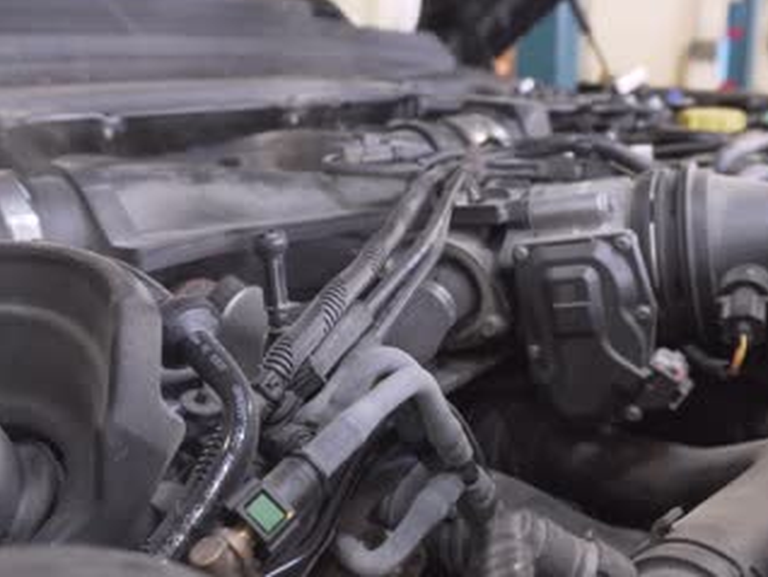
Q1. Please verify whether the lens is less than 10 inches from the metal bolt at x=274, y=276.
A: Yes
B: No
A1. B

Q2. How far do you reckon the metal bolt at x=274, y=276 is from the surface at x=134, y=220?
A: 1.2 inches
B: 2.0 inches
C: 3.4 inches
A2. C

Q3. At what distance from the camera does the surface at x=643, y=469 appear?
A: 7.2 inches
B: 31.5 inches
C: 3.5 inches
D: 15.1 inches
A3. B

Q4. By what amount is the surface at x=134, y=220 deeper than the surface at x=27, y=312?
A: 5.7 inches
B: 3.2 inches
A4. A

